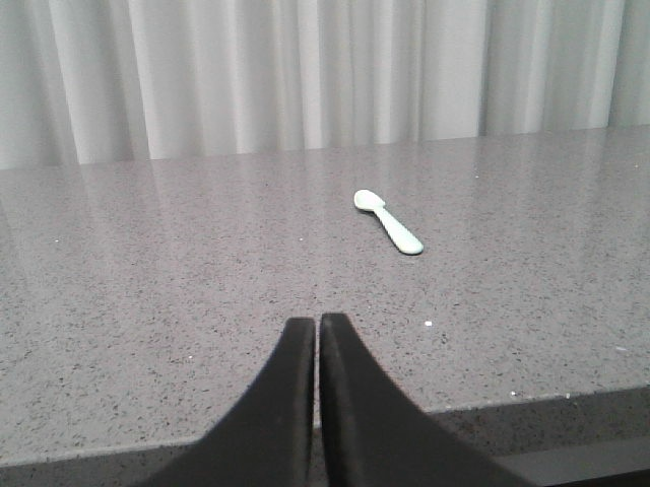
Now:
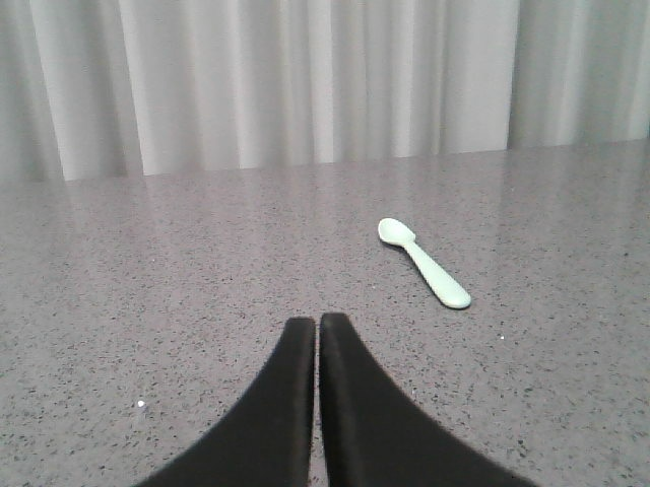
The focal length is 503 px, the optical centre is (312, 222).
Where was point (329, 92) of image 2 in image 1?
[317, 85]
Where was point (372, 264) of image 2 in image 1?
[347, 225]
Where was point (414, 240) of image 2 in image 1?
[384, 207]
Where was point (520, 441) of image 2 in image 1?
[443, 335]
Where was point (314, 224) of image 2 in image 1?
[300, 197]
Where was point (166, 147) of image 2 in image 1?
[170, 134]
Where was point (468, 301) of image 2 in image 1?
[421, 249]
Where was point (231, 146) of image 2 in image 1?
[228, 134]
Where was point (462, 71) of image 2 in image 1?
[438, 66]
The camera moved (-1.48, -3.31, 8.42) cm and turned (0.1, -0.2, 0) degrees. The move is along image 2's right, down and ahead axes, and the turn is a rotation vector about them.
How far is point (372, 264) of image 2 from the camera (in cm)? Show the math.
Same point in image 1: (347, 225)
Lens distortion: small
Without the rotation = (347, 225) rotated by (-0.1, 0.2, 0) degrees = (349, 226)
Disparity in y = 226 - 264 = -38 px
Pixels from centre = 226 - 222 = 4 px
Depth = (focal length * move down - pixels from centre * move ahead) / disparity = (503 * (-3.31) - 4 * 8.42) / (-38) = (-1664.93 - 33.68) / (-38) = -1698.61 / (-38) = 44.7 cm
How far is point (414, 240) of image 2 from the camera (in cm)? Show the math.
Same point in image 1: (384, 207)
Lens distortion: small
Without the rotation = (384, 207) rotated by (-0.1, 0.2, 0) degrees = (386, 208)
Disparity in y = 208 - 240 = -32 px
Pixels from centre = 208 - 222 = -14 px
Depth = (focal length * move down - pixels from centre * move ahead) / disparity = (503 * (-3.31) - (-14) * 8.42) / (-32) = (-1664.93 - (-117.88)) / (-32) = -1547.05 / (-32) = 48.3 cm
